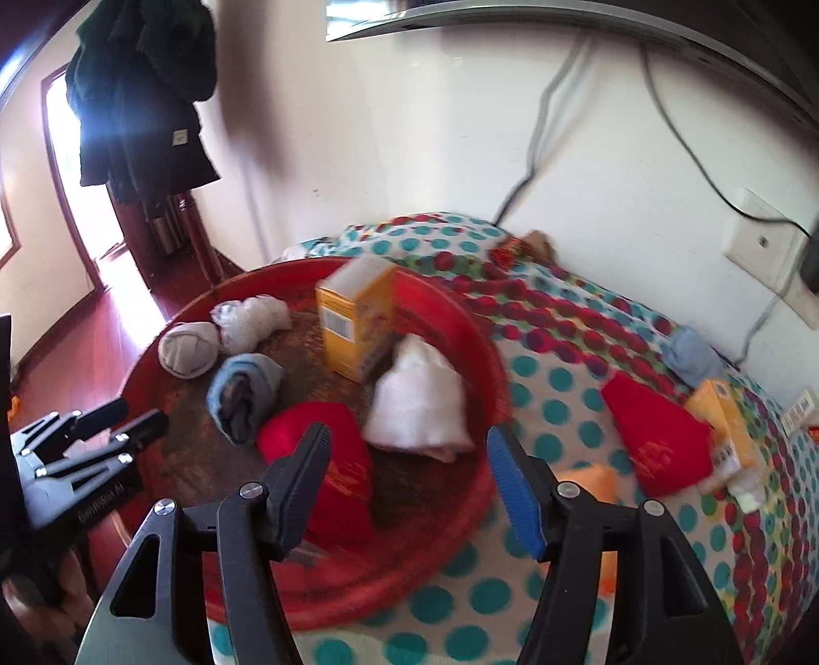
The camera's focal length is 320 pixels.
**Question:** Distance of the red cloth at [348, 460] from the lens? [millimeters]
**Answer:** about 156 mm

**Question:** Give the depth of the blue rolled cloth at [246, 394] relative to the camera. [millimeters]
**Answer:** about 187 mm

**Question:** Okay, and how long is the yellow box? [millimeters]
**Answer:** about 96 mm

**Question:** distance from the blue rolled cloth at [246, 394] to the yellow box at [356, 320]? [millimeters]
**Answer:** about 89 mm

